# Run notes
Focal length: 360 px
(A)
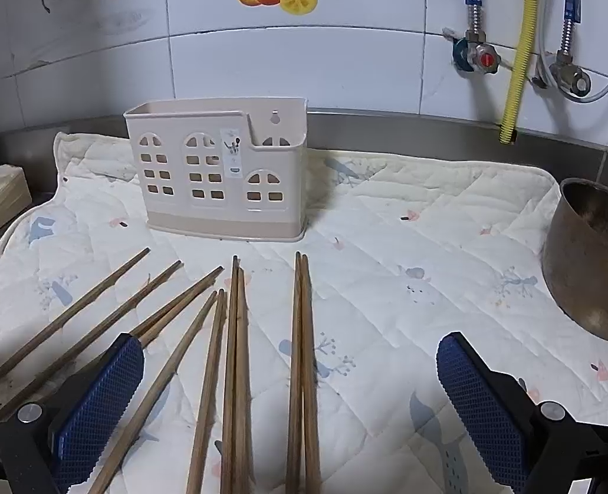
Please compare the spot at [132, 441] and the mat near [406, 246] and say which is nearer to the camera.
spot at [132, 441]
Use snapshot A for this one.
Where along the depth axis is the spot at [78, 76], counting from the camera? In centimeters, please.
43.7
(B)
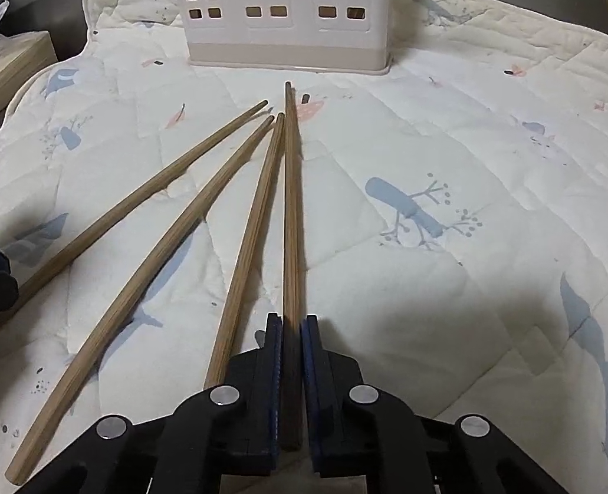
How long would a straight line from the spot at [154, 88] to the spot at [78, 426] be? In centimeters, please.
27.7
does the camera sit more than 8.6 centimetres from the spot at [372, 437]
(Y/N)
N.
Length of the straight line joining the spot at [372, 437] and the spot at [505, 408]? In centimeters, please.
7.2
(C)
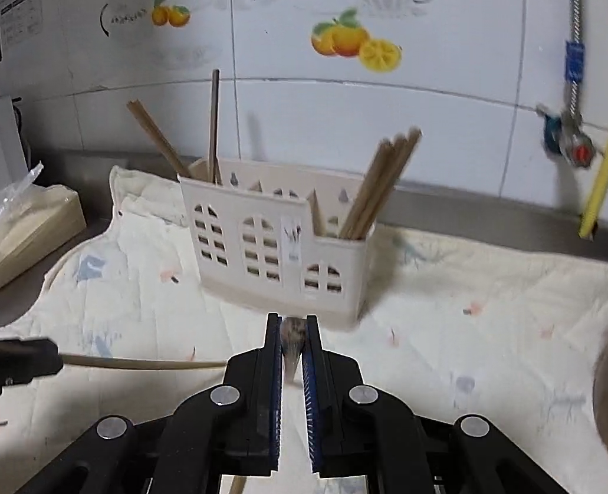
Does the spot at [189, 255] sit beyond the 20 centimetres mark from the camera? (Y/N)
Y.
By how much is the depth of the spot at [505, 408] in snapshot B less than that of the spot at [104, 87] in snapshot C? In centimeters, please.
36.5
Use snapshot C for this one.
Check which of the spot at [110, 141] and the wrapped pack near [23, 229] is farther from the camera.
spot at [110, 141]
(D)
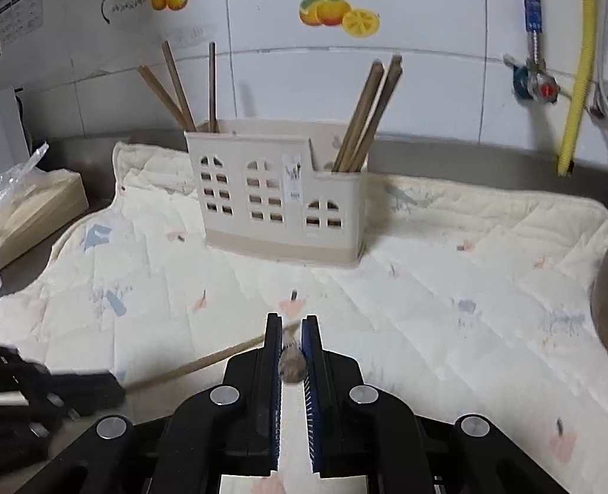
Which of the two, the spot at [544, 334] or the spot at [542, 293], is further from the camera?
spot at [542, 293]
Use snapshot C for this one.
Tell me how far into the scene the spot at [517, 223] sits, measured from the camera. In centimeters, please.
36.3
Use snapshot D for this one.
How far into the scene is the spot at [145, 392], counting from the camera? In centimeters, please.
25.5
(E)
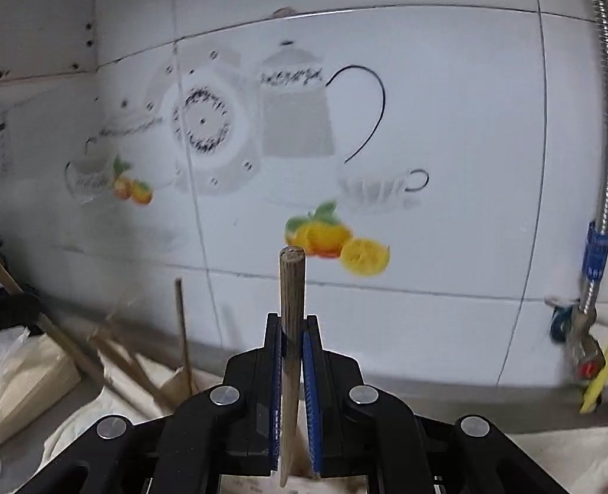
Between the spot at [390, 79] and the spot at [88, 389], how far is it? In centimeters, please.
62.6
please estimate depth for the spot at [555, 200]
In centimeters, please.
25.0
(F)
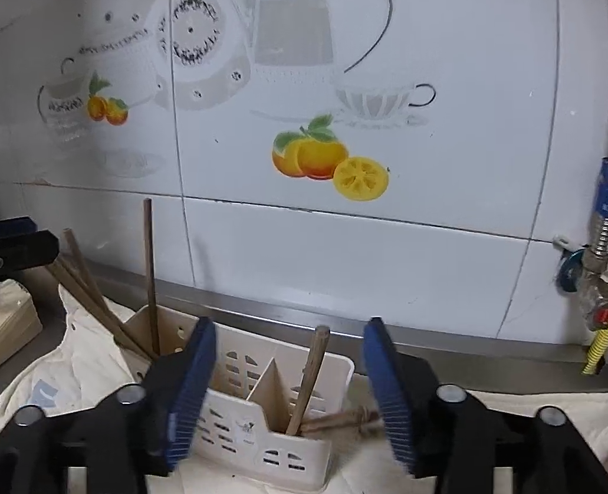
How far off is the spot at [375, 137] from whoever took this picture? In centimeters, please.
27.3
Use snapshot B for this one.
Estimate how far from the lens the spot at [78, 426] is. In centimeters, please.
10.4
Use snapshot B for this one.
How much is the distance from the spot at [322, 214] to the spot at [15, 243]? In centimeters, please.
18.2
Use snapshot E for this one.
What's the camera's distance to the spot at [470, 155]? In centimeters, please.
26.3
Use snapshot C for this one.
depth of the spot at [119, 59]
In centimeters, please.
43.5
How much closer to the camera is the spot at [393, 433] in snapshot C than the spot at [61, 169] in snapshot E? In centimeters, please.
35.9
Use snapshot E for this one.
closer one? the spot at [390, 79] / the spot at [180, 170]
spot at [390, 79]
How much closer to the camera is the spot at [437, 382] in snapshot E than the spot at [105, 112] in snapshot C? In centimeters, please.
14.0
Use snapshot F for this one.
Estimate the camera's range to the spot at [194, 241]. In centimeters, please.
37.3
